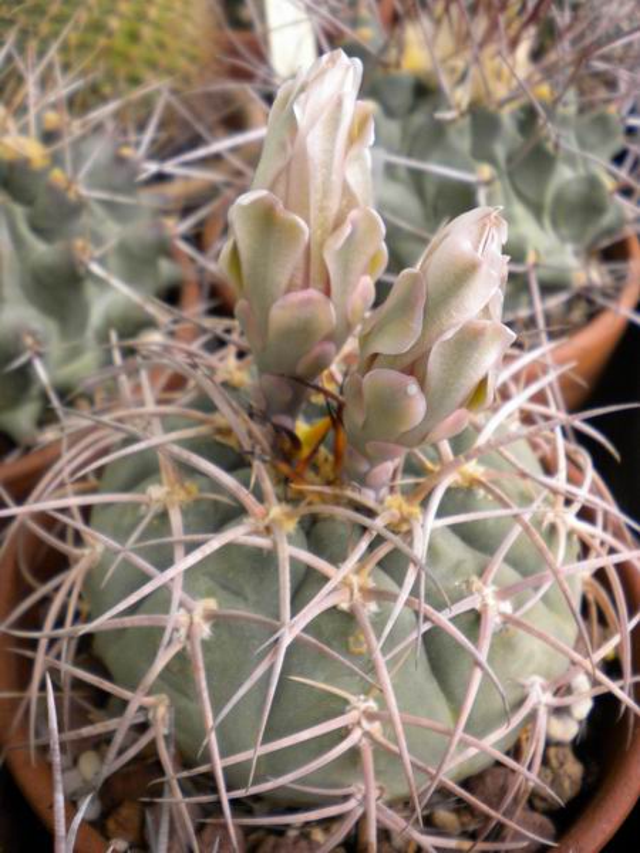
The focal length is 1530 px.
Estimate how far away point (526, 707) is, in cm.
22.5
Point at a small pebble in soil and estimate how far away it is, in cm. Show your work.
Pixel: (559, 778)
Edges: (546, 811), (569, 747)
Size in the image = √((569 - 546)² + (811 - 747)²) = 68 px
Real size ≈ 1.1 cm
Distance from the camera = focal length · real size / size in the image = 1530 · 1.1 / 68 = 24.8 cm
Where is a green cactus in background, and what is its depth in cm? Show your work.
Pixel: (498, 175)
Edges: (379, 141), (623, 218)
Size in the image = √((623 - 379)² + (218 - 141)²) = 256 px
Real size ≈ 5.4 cm
Distance from the camera = focal length · real size / size in the image = 1530 · 5.4 / 256 = 32.3 cm
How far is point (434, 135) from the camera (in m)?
0.317
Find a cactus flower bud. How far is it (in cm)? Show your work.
Pixel: (306, 232)
Edges: (280, 420), (332, 53)
Size in the image = √((332 - 280)² + (420 - 53)²) = 371 px
Real size ≈ 4.9 cm
Distance from the camera = focal length · real size / size in the image = 1530 · 4.9 / 371 = 20.2 cm
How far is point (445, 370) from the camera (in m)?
0.195
